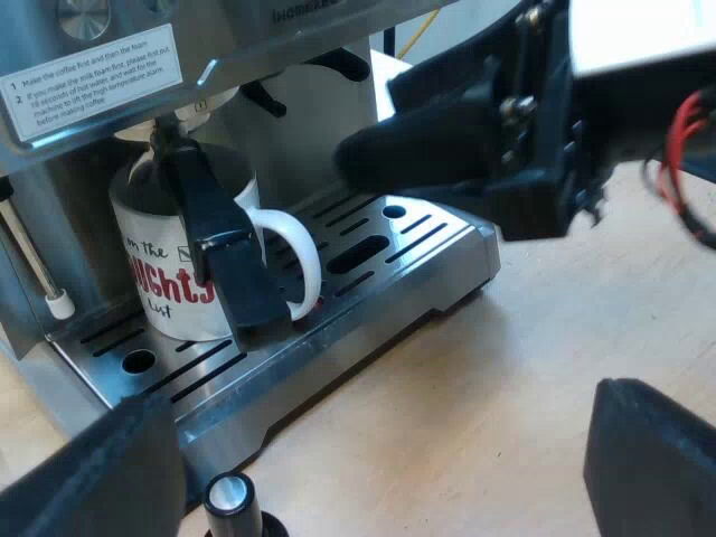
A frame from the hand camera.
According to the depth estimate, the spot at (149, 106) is 276 mm from the camera.
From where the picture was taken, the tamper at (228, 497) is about 323 mm away.
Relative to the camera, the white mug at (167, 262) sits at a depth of 374 mm.
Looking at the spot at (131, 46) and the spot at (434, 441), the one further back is the spot at (434, 441).
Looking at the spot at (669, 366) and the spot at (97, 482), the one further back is the spot at (669, 366).
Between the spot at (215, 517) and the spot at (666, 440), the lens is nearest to the spot at (666, 440).
